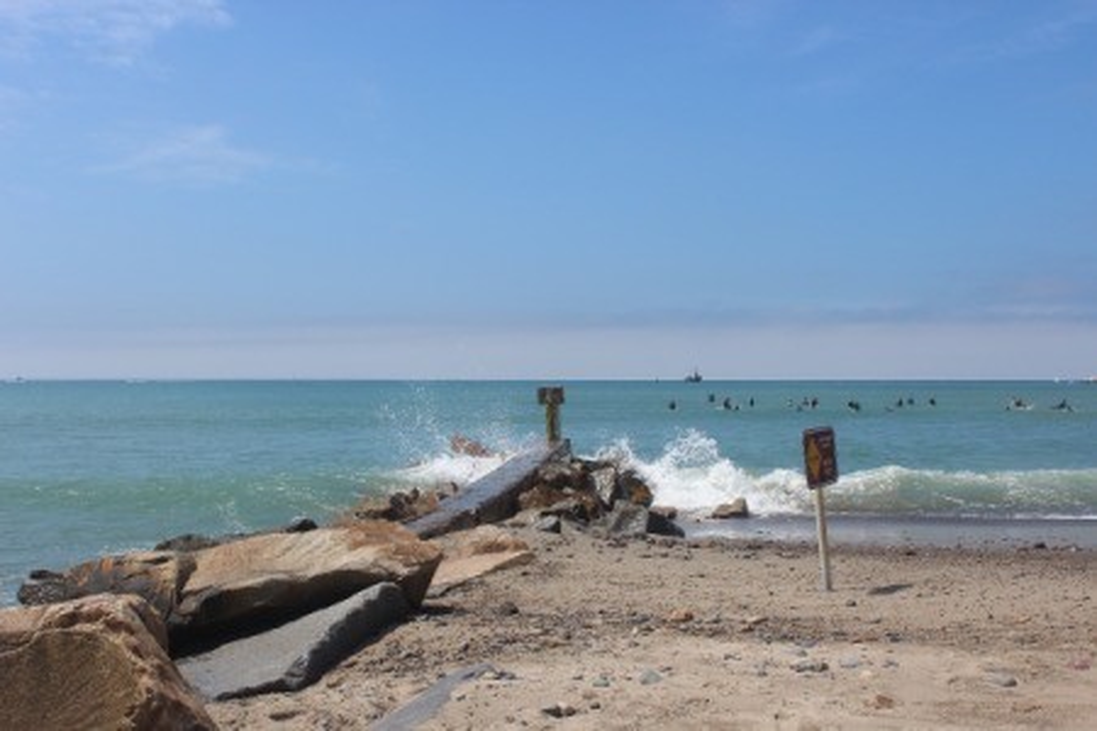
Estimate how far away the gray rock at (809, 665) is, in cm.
627.0
